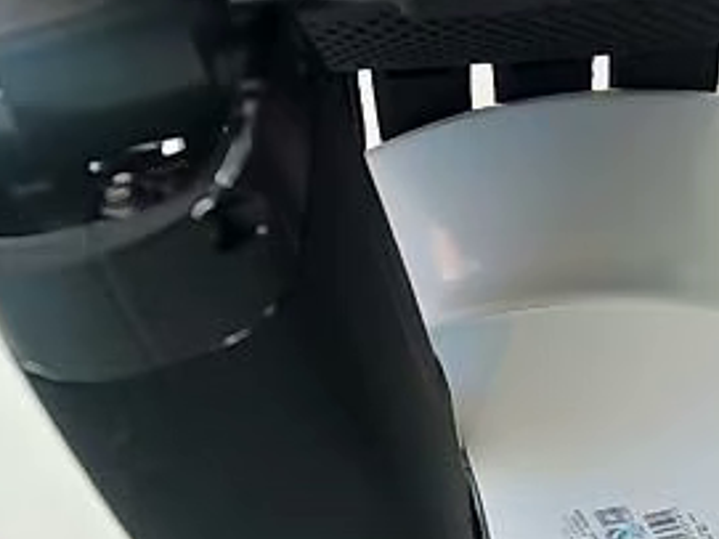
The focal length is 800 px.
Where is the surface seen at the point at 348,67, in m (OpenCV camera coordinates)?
(-0.001, -0.019, 0.076)

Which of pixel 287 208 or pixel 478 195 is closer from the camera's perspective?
pixel 287 208

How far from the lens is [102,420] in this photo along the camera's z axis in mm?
72

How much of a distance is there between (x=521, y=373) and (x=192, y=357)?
73 mm

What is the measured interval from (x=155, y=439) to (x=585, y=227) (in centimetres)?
7.6

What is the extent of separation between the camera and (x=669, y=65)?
11.8cm

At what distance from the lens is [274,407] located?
0.072 metres

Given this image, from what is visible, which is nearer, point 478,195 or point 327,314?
point 327,314

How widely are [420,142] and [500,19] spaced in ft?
0.184

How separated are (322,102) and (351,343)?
0.071ft

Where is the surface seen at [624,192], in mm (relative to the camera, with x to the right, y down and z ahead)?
(42, -12, 123)

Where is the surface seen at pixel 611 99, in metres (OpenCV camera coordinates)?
(0.040, -0.027, 0.124)

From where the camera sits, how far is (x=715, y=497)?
14.1 centimetres

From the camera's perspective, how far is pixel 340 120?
0.072 meters

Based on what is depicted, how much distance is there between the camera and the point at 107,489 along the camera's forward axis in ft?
0.256

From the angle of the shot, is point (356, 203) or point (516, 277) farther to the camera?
point (516, 277)

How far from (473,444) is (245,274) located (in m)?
0.087

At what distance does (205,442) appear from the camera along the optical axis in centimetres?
7.3

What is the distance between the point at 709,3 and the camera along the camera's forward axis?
0.235ft

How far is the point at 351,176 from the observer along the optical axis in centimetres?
7.4
